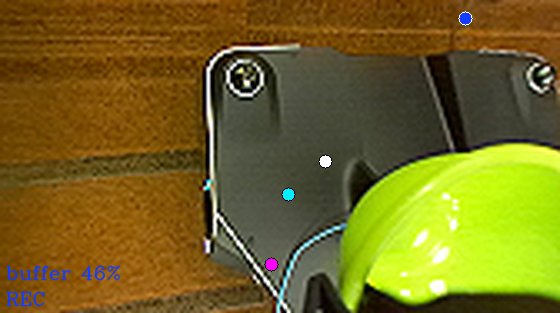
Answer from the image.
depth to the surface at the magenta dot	40 centimetres
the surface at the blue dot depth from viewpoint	88 centimetres
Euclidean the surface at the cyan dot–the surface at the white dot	7 centimetres
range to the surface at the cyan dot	42 centimetres
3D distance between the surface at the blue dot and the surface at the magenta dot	91 centimetres
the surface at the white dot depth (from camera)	44 centimetres
